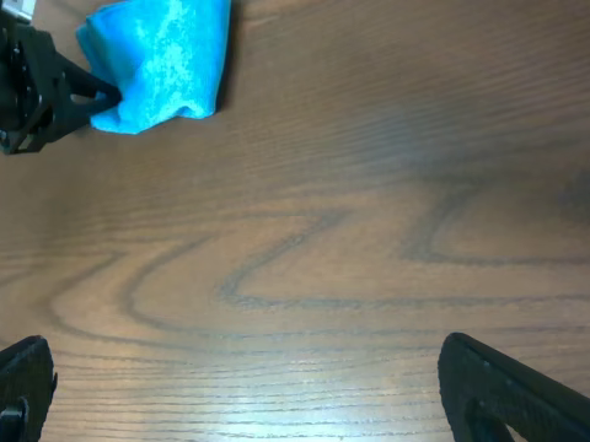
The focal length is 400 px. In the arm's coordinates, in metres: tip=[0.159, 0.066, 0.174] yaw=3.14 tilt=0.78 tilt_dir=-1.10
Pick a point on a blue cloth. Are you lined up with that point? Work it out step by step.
Blue cloth: at (151, 41)
Where the gripper would land if lowered straight down: (358, 336)
Error right in the picture ≈ -0.149 m
Error up in the picture ≈ 0.243 m
Picture right, in the arm's axes = (cos(yaw), sin(yaw)) = (cos(3.14), sin(3.14)) = (-1.000, 0.002)
Picture up, in the arm's axes = (-sin(yaw), cos(yaw)) = (-0.002, -1.000)
Move = error right · picture right + error up · picture up = -0.149 · (-1.000, 0.002) + 0.243 · (-0.002, -1.000) = (0.149, -0.243) m
New position = tip + move = (0.159, 0.066) + (0.149, -0.243) = (0.308, -0.177) m
Length of the move = √(0.149² + (-0.243)²) = 0.285 m
Lined up (within 0.02 m)? 0.285 ≥ 0.02, so no
